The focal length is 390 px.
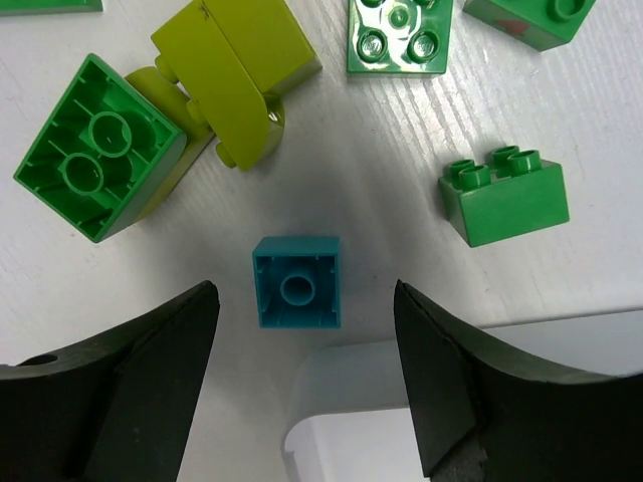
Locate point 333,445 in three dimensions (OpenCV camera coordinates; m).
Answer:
(0.006, 0.100, 0.198)

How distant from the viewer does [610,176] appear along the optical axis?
0.147 meters

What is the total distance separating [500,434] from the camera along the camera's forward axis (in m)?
0.062

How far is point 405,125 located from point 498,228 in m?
0.051

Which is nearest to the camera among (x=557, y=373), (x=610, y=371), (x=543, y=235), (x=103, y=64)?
(x=557, y=373)

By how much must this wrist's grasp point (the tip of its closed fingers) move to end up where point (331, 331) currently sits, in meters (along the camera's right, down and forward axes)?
(0.010, 0.022, 0.028)

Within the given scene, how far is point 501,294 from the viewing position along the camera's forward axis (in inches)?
6.53

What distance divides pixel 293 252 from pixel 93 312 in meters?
0.110

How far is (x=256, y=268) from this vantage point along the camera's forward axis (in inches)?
5.66

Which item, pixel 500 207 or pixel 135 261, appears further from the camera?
pixel 135 261

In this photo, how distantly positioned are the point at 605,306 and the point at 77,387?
7.40 inches

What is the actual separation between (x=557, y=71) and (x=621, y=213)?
0.061m

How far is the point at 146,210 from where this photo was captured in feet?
0.474

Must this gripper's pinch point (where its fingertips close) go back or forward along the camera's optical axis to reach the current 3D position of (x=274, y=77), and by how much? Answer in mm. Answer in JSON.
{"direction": "back", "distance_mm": 35}

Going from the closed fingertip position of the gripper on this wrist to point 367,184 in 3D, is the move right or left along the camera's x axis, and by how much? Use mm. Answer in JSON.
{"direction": "right", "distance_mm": 24}

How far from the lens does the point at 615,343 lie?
0.146m

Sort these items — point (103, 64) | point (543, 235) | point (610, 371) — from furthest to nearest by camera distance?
point (543, 235) > point (610, 371) > point (103, 64)

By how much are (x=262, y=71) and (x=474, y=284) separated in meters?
0.117

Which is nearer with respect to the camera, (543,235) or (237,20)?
(237,20)

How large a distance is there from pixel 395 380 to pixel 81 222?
121mm

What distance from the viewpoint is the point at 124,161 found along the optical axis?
0.123m

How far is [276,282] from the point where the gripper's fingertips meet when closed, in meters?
0.012

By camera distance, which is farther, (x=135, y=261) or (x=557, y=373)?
(x=135, y=261)

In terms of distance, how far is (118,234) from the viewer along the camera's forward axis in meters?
0.170

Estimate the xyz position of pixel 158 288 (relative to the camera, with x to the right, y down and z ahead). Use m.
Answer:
(-0.074, 0.019, 0.177)

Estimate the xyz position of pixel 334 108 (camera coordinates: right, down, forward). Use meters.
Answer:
(0.005, -0.051, 0.146)

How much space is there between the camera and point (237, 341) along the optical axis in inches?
7.21
